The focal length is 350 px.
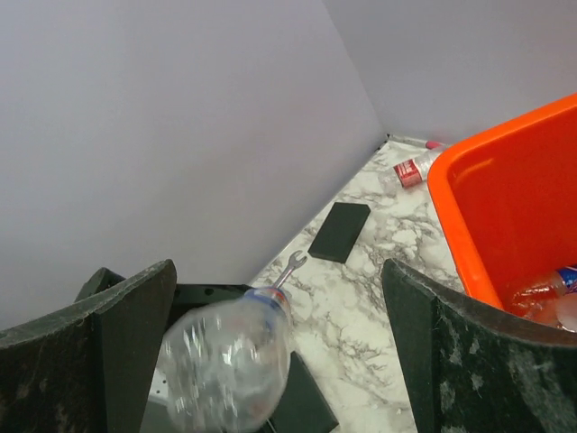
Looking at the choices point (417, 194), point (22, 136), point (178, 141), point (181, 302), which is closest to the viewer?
point (181, 302)

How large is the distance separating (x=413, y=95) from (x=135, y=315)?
2.904 feet

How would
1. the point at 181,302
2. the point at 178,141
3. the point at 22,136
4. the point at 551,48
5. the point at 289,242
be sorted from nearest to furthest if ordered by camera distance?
1. the point at 181,302
2. the point at 551,48
3. the point at 22,136
4. the point at 178,141
5. the point at 289,242

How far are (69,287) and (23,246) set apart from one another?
0.125 m

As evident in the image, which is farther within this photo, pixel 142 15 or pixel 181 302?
pixel 142 15

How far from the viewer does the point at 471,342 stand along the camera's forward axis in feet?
0.246

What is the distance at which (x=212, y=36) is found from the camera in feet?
2.380

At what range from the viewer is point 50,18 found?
1.913 feet

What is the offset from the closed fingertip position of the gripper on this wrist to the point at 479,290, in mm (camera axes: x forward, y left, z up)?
(90, -134, -30)

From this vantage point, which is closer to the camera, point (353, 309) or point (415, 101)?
point (353, 309)

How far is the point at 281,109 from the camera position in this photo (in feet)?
2.832

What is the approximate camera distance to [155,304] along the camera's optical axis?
0.127 metres

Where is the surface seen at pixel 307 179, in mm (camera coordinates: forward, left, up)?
(977, -46, 110)

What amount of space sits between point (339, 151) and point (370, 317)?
19.37 inches

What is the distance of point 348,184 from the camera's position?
98.7 cm

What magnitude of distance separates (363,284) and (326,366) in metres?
0.184

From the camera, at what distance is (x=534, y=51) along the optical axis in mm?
567

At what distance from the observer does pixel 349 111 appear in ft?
3.194

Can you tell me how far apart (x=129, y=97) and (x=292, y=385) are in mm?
635

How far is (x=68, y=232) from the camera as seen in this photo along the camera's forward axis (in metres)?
0.707

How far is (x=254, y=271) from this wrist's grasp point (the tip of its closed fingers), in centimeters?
85.1

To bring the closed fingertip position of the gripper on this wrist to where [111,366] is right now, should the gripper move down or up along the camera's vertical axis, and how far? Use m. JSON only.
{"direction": "down", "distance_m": 0.021}

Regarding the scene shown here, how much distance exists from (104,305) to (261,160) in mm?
807

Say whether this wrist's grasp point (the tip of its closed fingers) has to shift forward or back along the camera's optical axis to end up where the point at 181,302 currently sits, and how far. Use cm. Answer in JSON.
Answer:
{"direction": "forward", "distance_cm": 20.5}

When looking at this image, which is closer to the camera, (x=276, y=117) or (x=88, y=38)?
(x=88, y=38)

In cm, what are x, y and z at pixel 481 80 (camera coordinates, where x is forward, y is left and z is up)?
(68.4, -37.3, 27.1)

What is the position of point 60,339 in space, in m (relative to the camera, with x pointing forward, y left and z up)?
(0.076, 0.050, -0.026)
